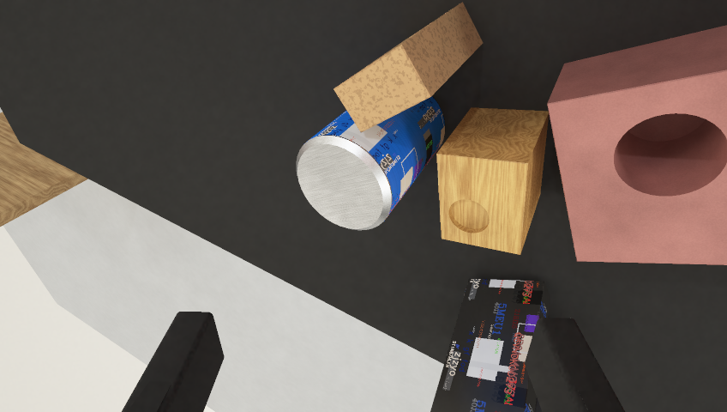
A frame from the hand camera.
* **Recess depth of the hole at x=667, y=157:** 6.5 centimeters
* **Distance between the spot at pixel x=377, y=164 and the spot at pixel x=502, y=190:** 7.9 centimeters
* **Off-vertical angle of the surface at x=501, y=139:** 0 deg
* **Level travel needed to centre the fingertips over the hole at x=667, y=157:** 8.1 centimeters
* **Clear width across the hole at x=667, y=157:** 4.6 centimeters
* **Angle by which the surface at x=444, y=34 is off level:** 90 deg
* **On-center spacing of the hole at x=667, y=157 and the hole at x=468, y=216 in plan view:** 11.2 centimeters
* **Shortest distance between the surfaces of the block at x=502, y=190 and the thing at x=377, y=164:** 1.9 centimeters
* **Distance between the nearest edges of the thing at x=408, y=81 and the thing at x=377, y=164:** 0.5 centimeters
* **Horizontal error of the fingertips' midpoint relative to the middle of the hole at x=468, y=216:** 8.0 centimeters
